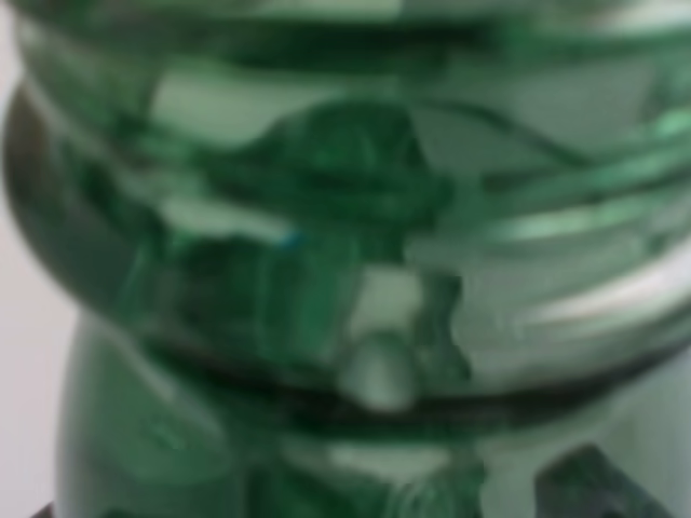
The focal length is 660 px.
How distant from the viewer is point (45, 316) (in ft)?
0.867

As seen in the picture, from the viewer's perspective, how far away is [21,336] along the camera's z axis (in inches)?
10.10

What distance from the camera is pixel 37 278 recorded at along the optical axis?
0.266 meters
